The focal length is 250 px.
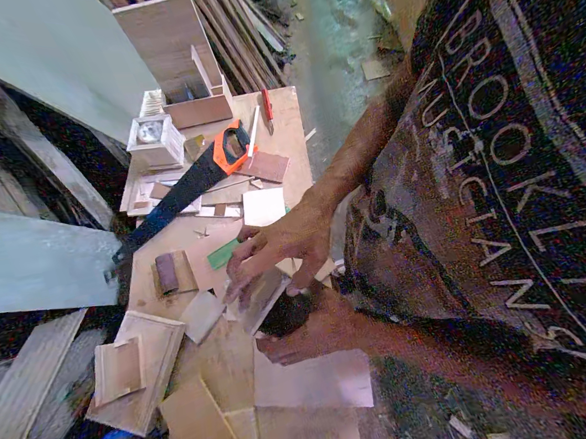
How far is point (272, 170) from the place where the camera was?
743mm

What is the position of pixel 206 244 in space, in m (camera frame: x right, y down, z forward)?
(-0.236, 0.070, 0.677)

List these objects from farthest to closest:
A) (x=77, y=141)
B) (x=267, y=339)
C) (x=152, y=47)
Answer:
1. (x=77, y=141)
2. (x=152, y=47)
3. (x=267, y=339)

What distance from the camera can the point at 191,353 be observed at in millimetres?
572

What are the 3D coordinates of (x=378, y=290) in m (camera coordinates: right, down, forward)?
(0.111, 0.092, 0.321)

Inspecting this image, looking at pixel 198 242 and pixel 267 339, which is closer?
pixel 267 339

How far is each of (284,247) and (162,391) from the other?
462 mm

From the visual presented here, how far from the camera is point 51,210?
80.8cm

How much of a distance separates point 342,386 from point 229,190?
1.868ft

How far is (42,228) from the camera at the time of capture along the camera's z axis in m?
0.611

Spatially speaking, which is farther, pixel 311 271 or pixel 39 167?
pixel 39 167

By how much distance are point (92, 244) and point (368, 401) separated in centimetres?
80.6

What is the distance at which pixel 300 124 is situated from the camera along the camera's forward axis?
2.659ft

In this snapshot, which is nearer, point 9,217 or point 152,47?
point 9,217

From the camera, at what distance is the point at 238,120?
769 mm

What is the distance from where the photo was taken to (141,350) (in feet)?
1.770

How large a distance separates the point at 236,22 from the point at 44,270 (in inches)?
65.86

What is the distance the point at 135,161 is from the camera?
0.744 m

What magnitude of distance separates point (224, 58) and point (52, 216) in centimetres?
117.4

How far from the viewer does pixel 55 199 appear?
2.630 feet

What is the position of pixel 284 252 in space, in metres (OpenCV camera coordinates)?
(-0.011, 0.046, 0.341)

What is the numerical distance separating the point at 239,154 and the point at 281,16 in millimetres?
1945

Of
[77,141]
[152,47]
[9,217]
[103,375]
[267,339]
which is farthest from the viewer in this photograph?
[77,141]
